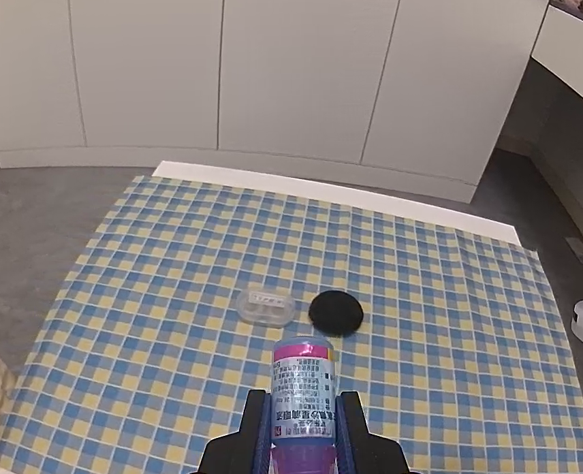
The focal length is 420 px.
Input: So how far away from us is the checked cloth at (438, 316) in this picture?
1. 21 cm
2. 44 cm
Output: 2. 44 cm
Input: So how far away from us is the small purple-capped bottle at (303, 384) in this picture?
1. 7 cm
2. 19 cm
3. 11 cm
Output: 3. 11 cm
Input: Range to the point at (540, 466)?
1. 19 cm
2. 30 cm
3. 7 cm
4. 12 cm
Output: 2. 30 cm
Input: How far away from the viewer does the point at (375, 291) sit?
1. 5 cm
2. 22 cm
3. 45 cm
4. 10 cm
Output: 3. 45 cm
